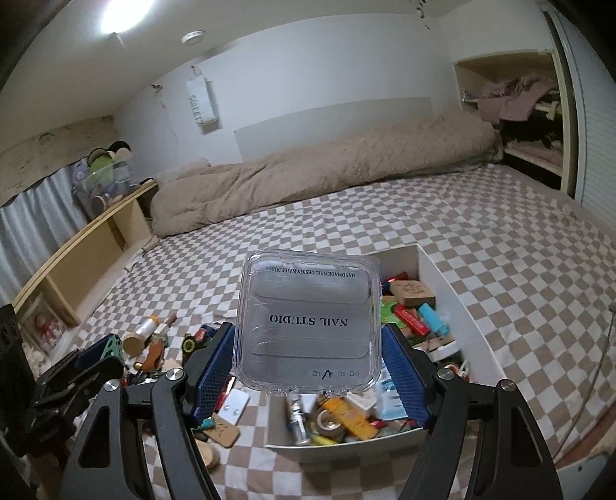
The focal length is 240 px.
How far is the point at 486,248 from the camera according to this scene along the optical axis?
1.579 feet

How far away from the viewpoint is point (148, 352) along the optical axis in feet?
1.59

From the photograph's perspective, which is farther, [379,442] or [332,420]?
[332,420]

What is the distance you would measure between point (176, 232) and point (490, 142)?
1.66 metres

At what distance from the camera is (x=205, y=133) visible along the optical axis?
1148mm

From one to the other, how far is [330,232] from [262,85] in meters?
0.97

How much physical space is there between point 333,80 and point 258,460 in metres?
1.50

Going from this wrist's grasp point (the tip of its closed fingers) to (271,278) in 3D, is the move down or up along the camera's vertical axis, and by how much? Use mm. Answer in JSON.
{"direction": "up", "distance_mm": 30}

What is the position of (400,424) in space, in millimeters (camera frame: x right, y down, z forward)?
(100, 176, 206)

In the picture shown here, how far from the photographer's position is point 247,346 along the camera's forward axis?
9.9cm

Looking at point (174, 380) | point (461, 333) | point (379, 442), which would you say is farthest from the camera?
point (461, 333)

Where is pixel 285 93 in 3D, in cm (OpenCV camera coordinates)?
(-13.6, -93.0, 104.4)

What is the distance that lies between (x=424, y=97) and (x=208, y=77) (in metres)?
1.25

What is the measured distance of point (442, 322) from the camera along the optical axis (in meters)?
0.31

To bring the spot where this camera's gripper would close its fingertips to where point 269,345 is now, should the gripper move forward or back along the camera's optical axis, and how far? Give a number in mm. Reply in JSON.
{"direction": "back", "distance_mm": 28}

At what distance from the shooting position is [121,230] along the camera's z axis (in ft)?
3.64

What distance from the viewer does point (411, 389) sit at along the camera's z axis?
7.2cm

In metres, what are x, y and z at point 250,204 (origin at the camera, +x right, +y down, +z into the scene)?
(-0.285, -0.290, 1.088)

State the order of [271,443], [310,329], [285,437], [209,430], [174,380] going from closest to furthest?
[174,380] → [310,329] → [271,443] → [285,437] → [209,430]

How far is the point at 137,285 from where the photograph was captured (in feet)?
2.58

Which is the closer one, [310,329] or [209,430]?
[310,329]

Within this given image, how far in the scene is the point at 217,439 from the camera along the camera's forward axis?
0.28 m

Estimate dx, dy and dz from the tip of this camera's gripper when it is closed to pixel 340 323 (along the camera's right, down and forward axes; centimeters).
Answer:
(1.3, -0.9, -2.0)

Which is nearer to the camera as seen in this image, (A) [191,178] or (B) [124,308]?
(B) [124,308]

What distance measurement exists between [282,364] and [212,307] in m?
0.56

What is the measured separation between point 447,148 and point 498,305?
2.709 feet

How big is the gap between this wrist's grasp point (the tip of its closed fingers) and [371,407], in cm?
18.2
